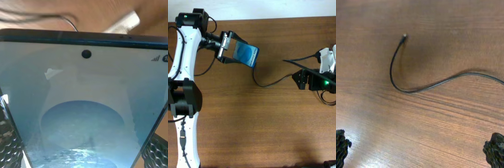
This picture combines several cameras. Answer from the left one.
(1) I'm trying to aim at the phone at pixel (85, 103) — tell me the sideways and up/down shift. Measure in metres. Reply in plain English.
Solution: Needs 0.001 meters right and 0.037 meters up to point at the phone at pixel (85, 103).
